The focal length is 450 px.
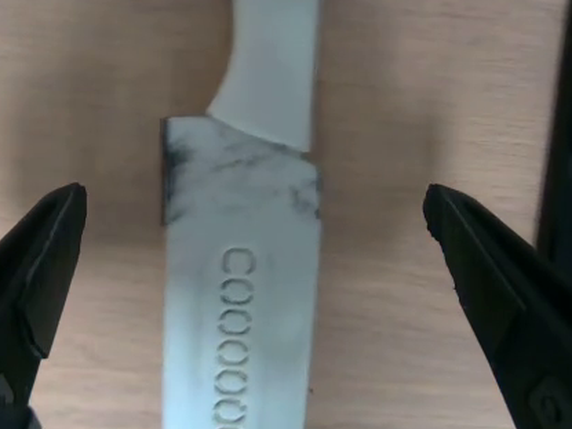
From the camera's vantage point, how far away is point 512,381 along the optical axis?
98 mm

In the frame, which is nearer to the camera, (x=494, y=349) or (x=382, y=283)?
(x=494, y=349)

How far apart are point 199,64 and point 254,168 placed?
0.041 metres

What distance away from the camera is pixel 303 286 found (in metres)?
0.135

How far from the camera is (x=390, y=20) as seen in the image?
151mm

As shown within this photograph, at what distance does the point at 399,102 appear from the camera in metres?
0.154

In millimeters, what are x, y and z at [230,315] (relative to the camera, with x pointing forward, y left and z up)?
(133, 17, -30)

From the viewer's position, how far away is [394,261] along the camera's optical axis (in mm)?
160

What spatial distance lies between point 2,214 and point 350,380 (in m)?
0.128

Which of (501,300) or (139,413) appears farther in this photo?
(139,413)

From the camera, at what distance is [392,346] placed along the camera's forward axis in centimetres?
16.3

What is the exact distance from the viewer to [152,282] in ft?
0.470

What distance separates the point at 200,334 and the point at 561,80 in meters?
0.143

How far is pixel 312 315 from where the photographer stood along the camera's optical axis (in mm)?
138

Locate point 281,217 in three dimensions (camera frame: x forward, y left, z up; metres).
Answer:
(0.131, 0.002, -0.001)

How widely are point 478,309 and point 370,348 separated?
5.9 centimetres

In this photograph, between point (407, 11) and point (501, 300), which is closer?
point (501, 300)

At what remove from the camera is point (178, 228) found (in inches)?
4.96

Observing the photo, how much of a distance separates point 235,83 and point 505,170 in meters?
0.098

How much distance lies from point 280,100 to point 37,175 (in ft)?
0.259

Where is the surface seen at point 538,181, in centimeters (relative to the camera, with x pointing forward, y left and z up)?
(16.4, -8.4, 1.1)
